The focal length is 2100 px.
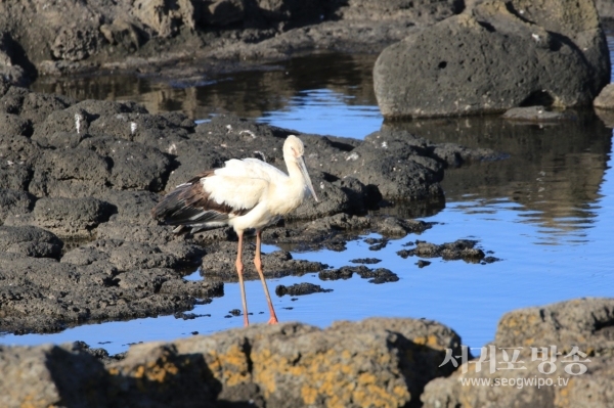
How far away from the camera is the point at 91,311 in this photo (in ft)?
60.3

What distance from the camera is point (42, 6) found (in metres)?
52.3

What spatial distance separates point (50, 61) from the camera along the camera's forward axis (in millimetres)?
51156

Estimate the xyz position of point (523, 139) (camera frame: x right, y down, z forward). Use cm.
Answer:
(350, -104, 3400)

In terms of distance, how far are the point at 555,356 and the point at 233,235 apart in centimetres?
1409

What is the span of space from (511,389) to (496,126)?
26628 millimetres

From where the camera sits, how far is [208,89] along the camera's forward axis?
46219 millimetres

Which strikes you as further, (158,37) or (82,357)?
(158,37)

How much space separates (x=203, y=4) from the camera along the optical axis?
53.7 metres

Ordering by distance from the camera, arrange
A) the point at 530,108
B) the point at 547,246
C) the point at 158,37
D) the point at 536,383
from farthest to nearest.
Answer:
1. the point at 158,37
2. the point at 530,108
3. the point at 547,246
4. the point at 536,383

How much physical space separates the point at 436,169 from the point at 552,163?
8.24 ft

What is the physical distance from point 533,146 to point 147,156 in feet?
25.9

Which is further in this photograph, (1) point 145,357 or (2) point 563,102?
(2) point 563,102

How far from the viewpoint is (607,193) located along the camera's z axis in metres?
26.8

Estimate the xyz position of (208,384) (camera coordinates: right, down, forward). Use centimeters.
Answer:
(-48, 88, 1021)

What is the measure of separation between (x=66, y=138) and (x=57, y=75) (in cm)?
2255

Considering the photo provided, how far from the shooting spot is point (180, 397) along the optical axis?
32.4 feet

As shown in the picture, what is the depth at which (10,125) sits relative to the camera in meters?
29.5

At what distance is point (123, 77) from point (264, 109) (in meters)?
10.3

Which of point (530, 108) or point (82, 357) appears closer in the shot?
point (82, 357)

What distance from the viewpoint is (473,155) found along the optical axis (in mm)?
31266

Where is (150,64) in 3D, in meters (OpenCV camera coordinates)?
(-3.81, -3.40, 51.34)

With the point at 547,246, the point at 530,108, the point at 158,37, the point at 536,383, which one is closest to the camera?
the point at 536,383
